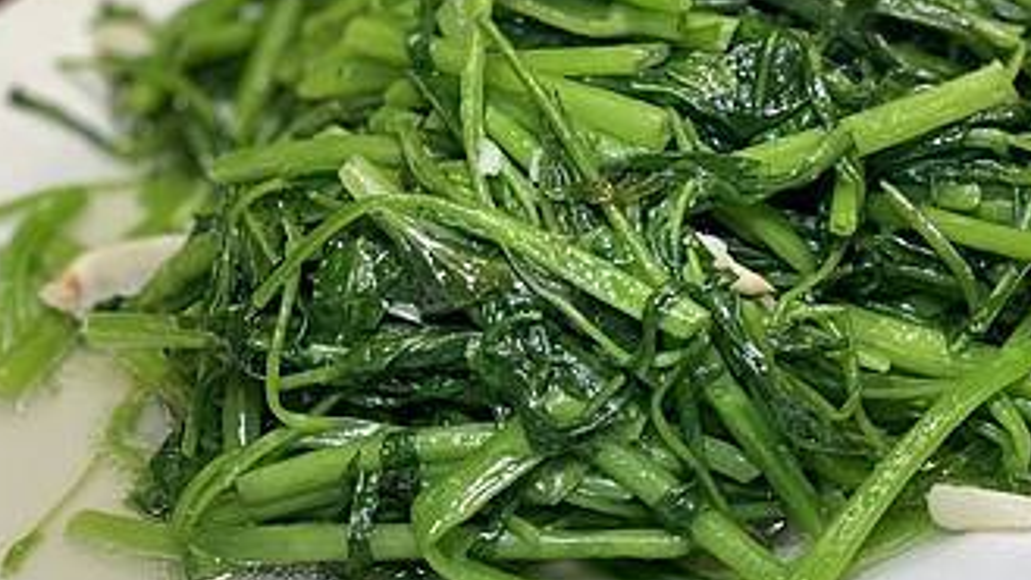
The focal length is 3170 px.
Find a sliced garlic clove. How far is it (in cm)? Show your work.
Location: (108, 274)
Opposite edges: (45, 302), (186, 239)
Size in the image = √((186 − 45)² + (302 − 239)²) = 154 px
Physical size ≈ 2.3 cm
Distance = focal length × physical size / size in the image = 3170 × 2.3 / 154 = 47.3 cm
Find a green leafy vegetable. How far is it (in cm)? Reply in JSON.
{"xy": [687, 224], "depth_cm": 43.2}
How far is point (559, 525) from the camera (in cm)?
42.4
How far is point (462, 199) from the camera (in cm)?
43.3
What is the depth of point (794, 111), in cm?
44.2
